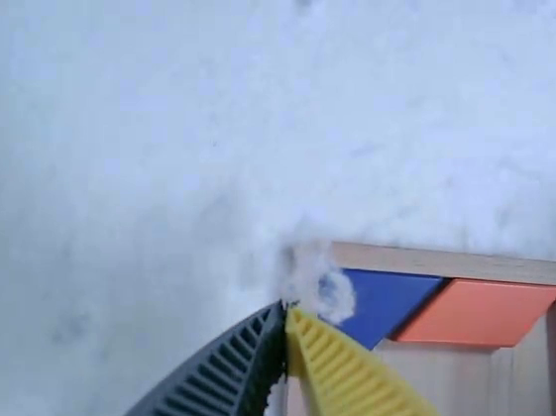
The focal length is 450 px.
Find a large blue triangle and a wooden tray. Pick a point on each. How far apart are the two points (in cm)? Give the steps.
Large blue triangle: at (388, 296), depth ≈ 15.7 cm
Wooden tray: at (518, 401), depth ≈ 16.4 cm
Gap in the image plane ≈ 6.2 cm
Depth gap = 16.4 − 15.7 = 0.7 cm
Distance = √(gap in the image plane² + depth gap²) = √(6.2² + 0.7²) = 6.2 cm
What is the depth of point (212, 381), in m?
0.098
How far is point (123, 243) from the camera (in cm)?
14.9
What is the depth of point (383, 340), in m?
0.158
